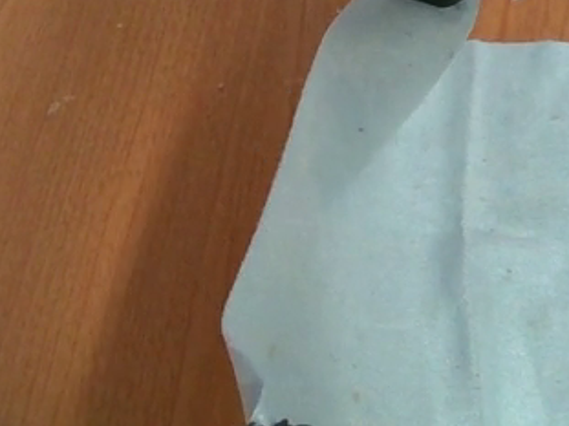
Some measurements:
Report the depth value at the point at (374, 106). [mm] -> about 160 millimeters
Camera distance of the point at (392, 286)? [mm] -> about 160 millimeters
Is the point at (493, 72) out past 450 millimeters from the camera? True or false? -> false
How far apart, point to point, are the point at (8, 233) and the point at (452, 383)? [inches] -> about 4.6 inches
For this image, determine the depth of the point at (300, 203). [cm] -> about 16.3 centimeters
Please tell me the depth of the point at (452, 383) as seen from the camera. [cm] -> about 15.2 centimeters
